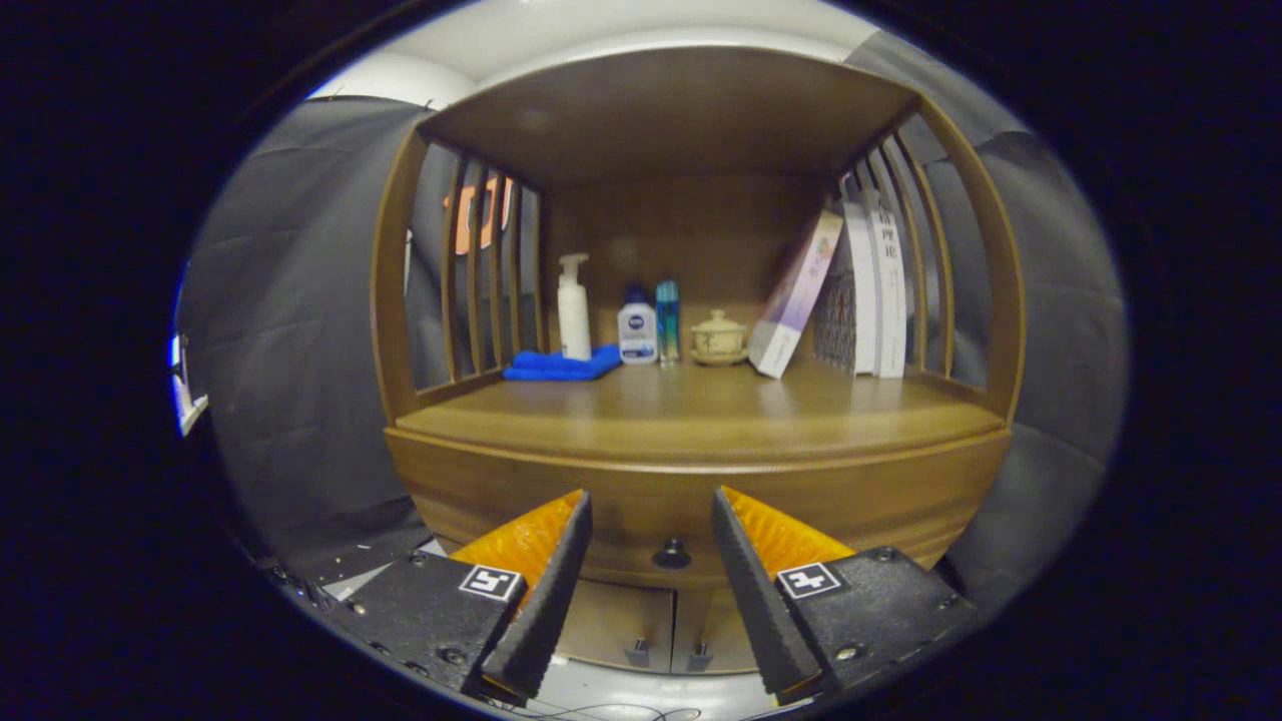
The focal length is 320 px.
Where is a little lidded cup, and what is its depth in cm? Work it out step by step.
Position in the image: (718, 337)
Opposite edges: (691, 337), (746, 337)
Size in the image = 746 - 691 = 55 px
Physical size ≈ 7.8 cm
Distance = focal length × physical size / size in the image = 320 × 7.8 / 55 = 45.4 cm
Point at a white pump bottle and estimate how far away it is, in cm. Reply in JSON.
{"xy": [573, 309], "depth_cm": 46.6}
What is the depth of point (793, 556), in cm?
8.3
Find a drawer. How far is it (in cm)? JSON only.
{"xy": [690, 511], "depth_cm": 16.9}
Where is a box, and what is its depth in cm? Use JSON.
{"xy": [796, 295], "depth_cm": 33.7}
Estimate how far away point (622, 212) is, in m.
0.498
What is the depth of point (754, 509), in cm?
12.4
